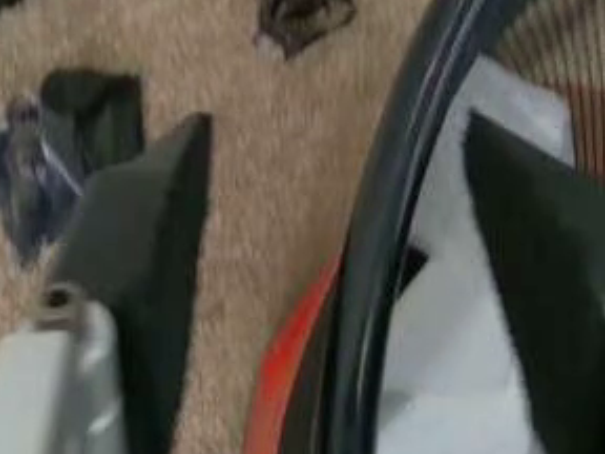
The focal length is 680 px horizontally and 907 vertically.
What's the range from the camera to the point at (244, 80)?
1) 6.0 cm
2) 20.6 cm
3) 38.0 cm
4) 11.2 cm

3

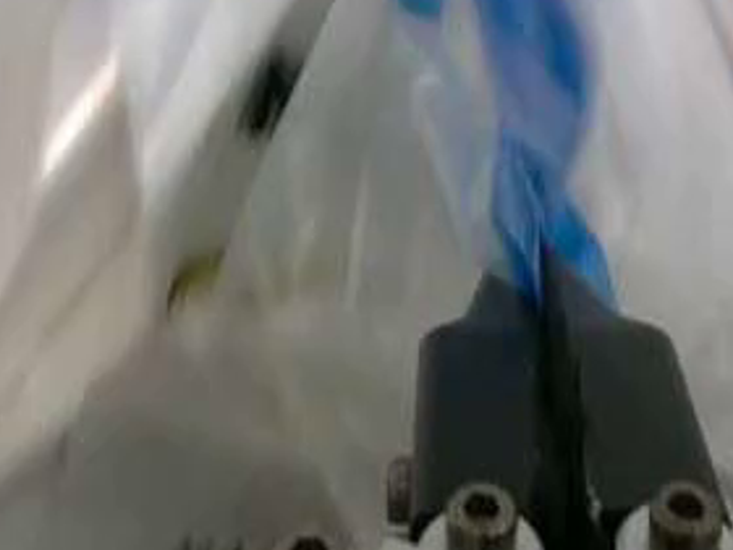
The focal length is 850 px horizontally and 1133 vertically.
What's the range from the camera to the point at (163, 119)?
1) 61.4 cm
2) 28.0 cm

2

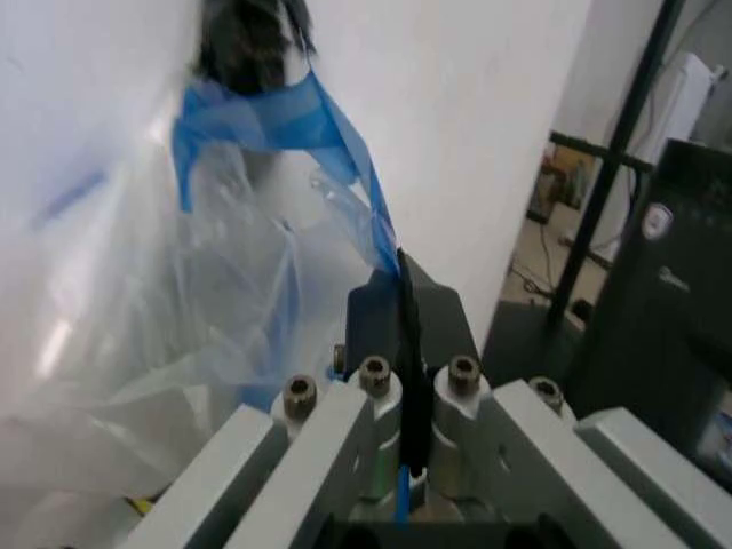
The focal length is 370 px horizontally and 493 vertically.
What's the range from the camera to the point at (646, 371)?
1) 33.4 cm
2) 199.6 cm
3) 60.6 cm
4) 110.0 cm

3

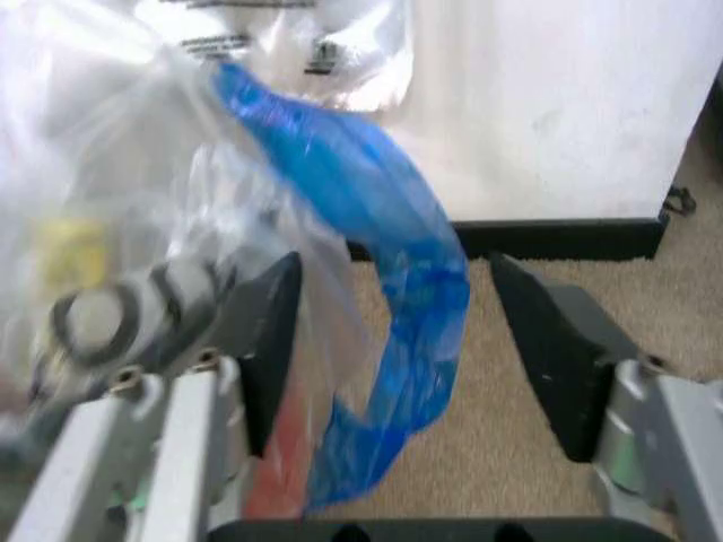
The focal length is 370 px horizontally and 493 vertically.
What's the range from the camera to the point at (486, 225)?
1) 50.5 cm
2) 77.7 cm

1

